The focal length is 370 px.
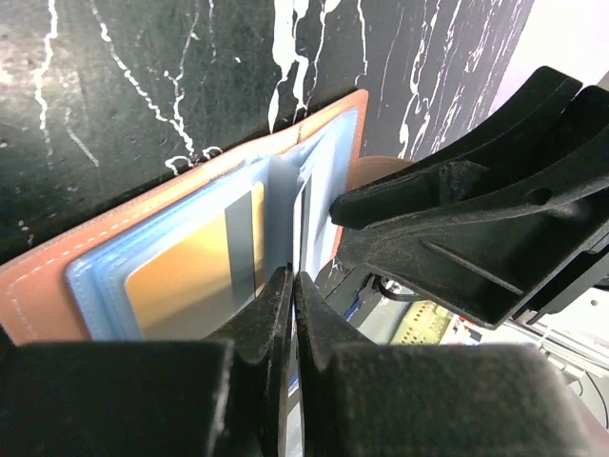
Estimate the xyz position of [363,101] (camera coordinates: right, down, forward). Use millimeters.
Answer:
(31, -61, 175)

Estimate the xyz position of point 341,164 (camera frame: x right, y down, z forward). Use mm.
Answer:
(20, -32, 176)

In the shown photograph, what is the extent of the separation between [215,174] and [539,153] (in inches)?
6.02

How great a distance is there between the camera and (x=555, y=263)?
0.479 feet

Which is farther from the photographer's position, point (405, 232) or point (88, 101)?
point (405, 232)

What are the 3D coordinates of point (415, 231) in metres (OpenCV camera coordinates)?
(0.049, 0.000, 0.155)

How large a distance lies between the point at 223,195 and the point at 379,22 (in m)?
0.108

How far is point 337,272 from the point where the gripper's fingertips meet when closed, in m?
0.122

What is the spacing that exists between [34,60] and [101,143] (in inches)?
0.78

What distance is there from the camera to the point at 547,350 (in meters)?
0.693

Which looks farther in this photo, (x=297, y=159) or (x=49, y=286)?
(x=297, y=159)

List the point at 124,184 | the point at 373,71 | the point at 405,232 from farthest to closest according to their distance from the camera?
the point at 373,71
the point at 405,232
the point at 124,184

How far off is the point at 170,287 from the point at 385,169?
0.448 ft

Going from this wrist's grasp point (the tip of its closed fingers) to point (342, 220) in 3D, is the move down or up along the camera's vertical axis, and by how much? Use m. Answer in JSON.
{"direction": "up", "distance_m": 0.024}

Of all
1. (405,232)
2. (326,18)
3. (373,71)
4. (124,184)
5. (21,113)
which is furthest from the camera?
(373,71)

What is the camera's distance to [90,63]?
7.2cm

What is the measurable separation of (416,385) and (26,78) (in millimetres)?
77

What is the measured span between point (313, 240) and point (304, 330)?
8.6cm

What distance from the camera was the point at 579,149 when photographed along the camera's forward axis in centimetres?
13.7

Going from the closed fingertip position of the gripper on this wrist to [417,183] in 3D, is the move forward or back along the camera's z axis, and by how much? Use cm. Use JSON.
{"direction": "forward", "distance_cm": 3.2}

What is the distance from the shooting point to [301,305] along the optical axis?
0.349 feet

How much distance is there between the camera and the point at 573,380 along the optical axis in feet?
2.278

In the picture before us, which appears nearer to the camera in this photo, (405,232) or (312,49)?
(312,49)

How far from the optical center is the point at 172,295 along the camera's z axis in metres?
0.111

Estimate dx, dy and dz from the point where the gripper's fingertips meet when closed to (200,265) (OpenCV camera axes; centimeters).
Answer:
(-2.9, -0.8, -3.2)

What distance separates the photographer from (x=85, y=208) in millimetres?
84

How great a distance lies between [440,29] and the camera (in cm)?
22.7
